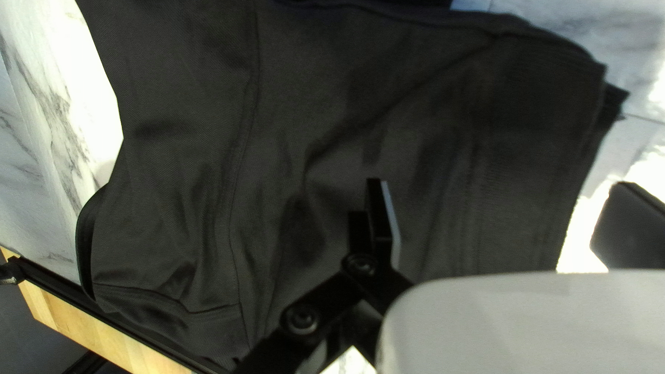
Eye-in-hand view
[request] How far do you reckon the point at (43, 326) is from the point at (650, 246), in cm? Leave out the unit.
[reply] 76.0
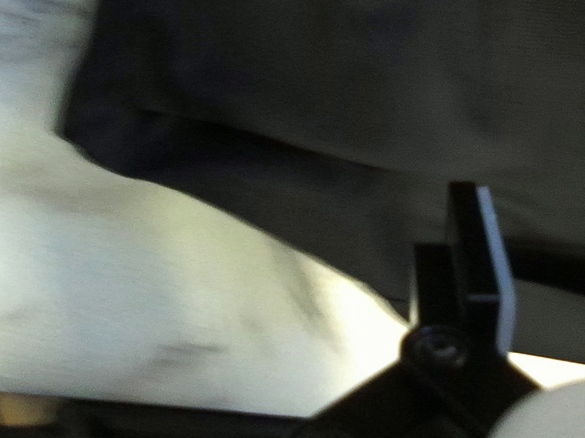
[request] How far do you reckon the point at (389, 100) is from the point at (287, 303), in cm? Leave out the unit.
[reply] 12.4
